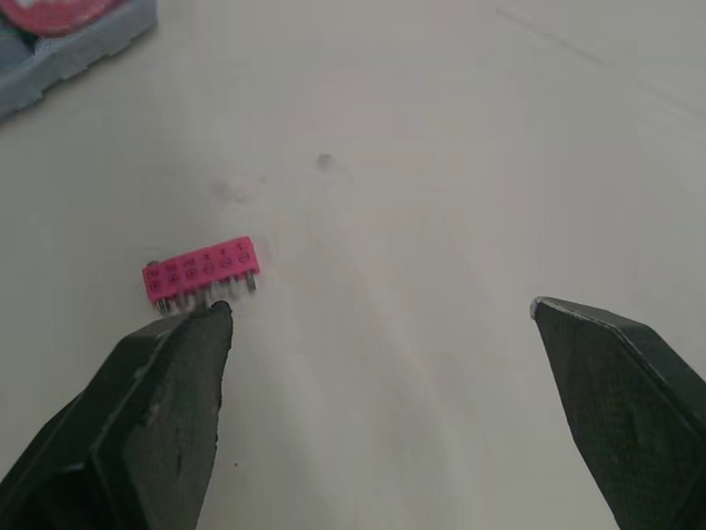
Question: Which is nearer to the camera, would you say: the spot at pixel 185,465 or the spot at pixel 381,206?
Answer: the spot at pixel 185,465

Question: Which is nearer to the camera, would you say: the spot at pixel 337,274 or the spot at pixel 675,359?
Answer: the spot at pixel 675,359

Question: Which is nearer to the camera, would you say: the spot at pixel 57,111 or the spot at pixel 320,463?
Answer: the spot at pixel 320,463

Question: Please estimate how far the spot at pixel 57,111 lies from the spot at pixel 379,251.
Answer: 16.9 cm

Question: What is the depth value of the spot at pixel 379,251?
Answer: 18.9 cm

